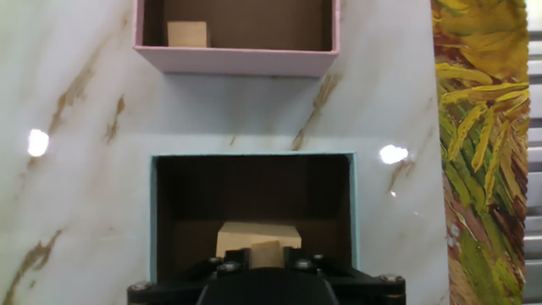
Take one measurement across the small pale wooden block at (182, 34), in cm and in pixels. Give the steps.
Actual span ≈ 3.2 cm
Edges: (168, 34), (208, 34)
Span in the image = 208 - 168 = 40 px
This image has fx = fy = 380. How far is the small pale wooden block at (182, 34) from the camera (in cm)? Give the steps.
Depth = focal length · actual span / span in the image = 380 · 3.2 / 40 = 30.4 cm
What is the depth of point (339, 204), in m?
0.33
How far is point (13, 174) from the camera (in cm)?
32.7
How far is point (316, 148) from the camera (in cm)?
33.6
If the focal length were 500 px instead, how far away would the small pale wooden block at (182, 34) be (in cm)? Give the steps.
Depth = focal length · actual span / span in the image = 500 · 3.2 / 40 = 40.0 cm
